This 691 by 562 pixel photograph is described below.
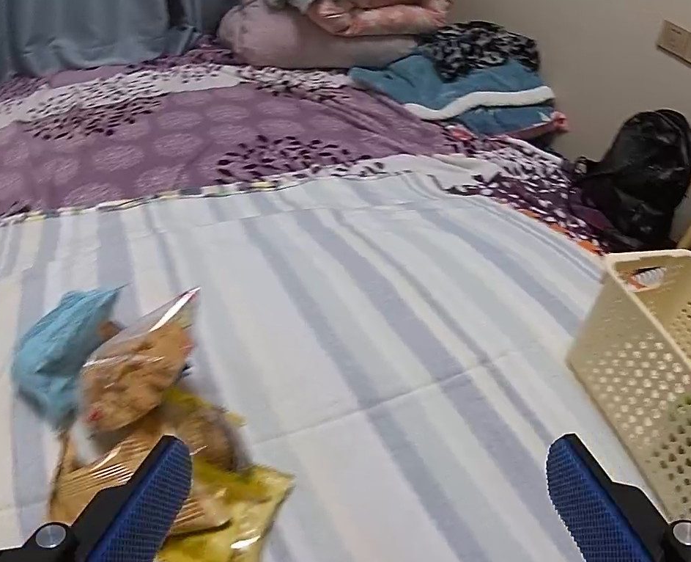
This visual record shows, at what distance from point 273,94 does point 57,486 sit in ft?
3.419

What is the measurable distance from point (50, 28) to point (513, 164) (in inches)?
54.26

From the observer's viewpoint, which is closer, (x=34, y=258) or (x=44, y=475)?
(x=44, y=475)

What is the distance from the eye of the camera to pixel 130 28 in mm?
1112

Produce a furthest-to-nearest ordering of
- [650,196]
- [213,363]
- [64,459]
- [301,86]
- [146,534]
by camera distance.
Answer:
[301,86] → [650,196] → [213,363] → [64,459] → [146,534]

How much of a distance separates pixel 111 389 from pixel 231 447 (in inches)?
2.89

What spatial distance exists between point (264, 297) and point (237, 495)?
0.633 feet

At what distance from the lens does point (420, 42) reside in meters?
1.265

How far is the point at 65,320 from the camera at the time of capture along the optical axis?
0.261 metres

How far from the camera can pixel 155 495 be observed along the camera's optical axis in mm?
88

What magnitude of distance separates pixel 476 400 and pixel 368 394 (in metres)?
0.083

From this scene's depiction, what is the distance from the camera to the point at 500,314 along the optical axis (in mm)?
408

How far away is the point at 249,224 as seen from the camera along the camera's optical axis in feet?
1.635

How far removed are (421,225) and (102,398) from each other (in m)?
0.427

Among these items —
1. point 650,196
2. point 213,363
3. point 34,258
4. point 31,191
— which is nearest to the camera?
point 213,363

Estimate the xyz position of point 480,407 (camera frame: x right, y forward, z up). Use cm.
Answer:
(10.1, 31.8, -9.4)

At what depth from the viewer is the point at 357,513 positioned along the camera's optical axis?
24.3 cm

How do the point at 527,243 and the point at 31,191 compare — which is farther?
the point at 31,191

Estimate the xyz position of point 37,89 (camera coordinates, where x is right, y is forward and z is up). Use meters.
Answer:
(-0.835, 0.935, 0.533)

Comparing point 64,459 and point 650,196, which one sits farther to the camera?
point 650,196

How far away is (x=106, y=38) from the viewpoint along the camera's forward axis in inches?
43.26

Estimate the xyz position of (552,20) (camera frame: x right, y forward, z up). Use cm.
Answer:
(62.1, 111.5, 81.5)

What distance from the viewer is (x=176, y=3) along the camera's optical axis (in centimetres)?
113.6
